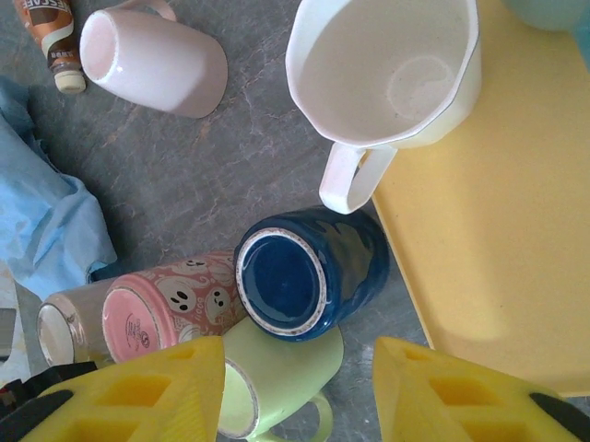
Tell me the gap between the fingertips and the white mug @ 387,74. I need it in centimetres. approx. 20.9cm
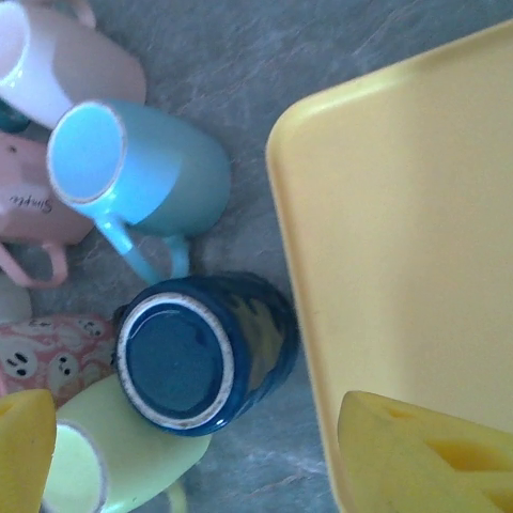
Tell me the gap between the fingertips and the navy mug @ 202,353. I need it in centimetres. approx. 11.8cm
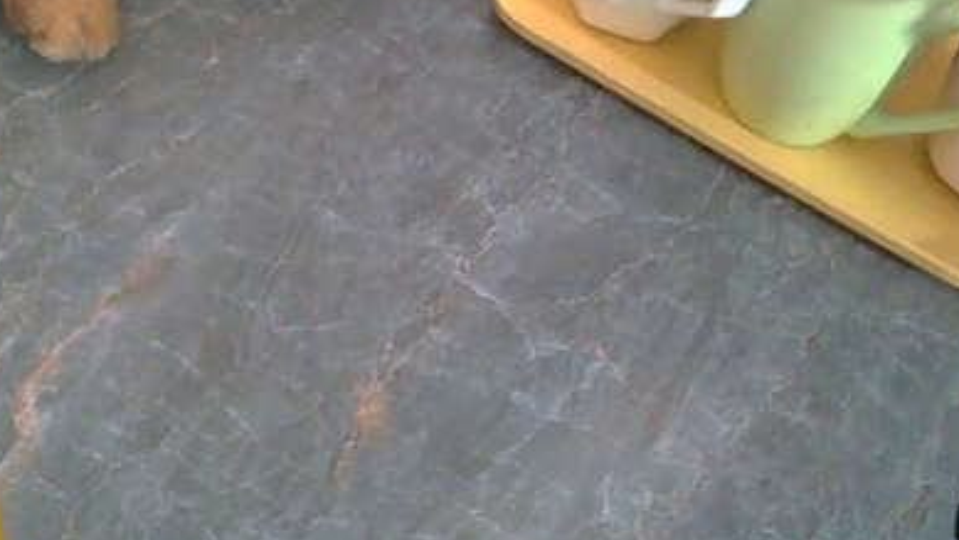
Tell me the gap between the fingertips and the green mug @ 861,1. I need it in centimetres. approx. 29.6cm
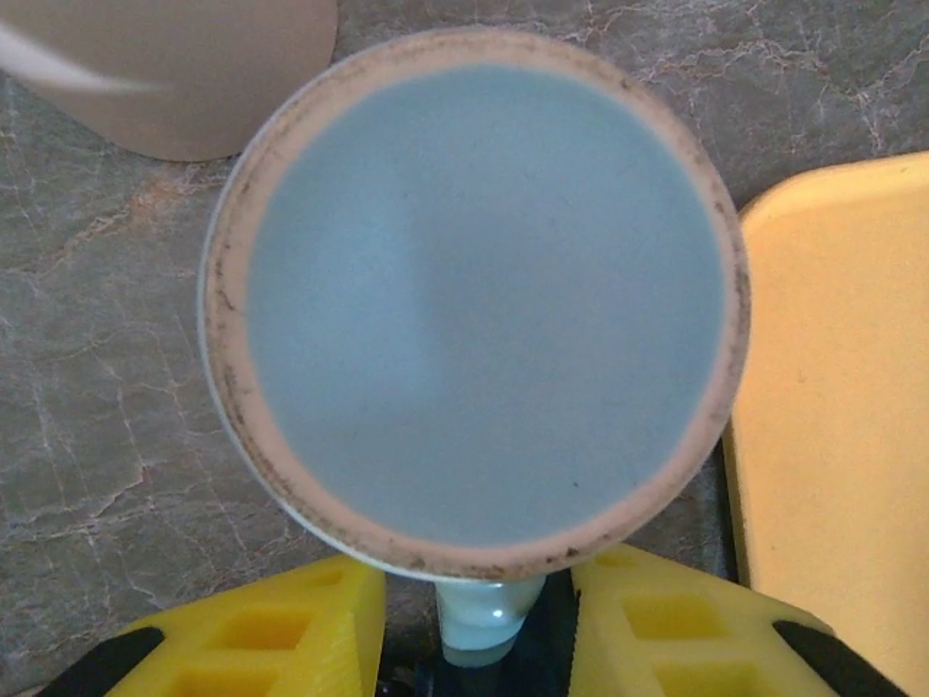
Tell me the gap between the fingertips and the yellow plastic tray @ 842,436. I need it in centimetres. approx. 14.0cm
